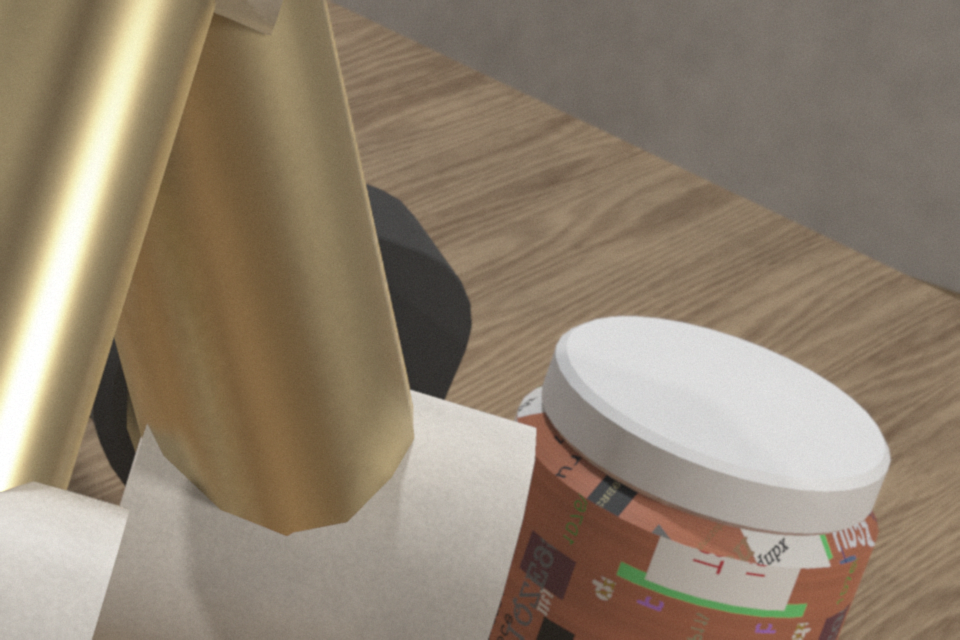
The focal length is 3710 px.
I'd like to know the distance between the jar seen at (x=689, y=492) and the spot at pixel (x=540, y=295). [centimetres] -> approx. 38.3 centimeters
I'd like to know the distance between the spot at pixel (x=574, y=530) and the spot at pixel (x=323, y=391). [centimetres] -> approx. 31.1 centimeters
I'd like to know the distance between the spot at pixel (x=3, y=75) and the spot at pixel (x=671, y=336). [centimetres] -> approx. 44.1 centimeters
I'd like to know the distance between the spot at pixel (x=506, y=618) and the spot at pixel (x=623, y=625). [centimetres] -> approx. 3.1 centimeters
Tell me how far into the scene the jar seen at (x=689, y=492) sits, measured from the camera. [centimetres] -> approx. 83.0 centimeters
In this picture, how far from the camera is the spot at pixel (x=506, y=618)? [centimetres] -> approx. 85.6 centimeters
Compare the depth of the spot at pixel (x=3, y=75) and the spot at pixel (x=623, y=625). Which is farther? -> the spot at pixel (x=623, y=625)
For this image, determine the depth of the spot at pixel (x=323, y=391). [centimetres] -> approx. 53.4 centimeters
